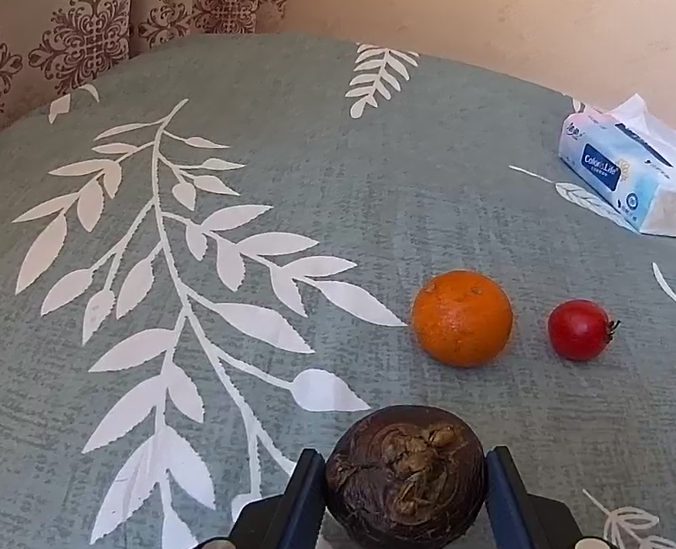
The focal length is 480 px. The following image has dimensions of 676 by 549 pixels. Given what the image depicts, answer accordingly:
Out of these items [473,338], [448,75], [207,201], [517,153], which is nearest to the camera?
[473,338]

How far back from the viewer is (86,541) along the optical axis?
4.37 inches

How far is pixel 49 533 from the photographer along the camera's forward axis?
0.110m

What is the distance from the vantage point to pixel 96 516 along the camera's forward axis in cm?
11.8

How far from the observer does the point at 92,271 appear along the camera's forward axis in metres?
0.199

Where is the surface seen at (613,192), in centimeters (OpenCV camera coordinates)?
(21.0, -7.1, 32.2)

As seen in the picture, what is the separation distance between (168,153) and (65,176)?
6.8cm

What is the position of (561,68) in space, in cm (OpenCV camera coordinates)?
(50.1, -50.7, 95.9)

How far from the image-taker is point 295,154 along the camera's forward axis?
0.302 meters

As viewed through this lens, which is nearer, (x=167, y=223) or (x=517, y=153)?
(x=167, y=223)

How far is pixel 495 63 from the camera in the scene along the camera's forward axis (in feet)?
3.244

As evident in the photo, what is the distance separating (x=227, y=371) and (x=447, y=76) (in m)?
0.393

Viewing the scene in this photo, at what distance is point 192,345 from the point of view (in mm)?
176

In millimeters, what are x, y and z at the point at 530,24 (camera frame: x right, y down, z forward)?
(410, -590, 917)

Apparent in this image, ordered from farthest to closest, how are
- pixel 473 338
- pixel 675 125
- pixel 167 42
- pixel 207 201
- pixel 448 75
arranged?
pixel 675 125, pixel 167 42, pixel 448 75, pixel 207 201, pixel 473 338

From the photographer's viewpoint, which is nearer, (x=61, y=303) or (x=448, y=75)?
(x=61, y=303)

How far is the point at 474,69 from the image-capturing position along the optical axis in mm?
469

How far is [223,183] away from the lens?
264 millimetres

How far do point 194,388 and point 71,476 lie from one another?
0.181 ft

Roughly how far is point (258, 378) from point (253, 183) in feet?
0.447

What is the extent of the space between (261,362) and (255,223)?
90 mm

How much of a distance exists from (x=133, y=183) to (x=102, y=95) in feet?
0.551

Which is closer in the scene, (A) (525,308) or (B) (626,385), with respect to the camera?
(B) (626,385)
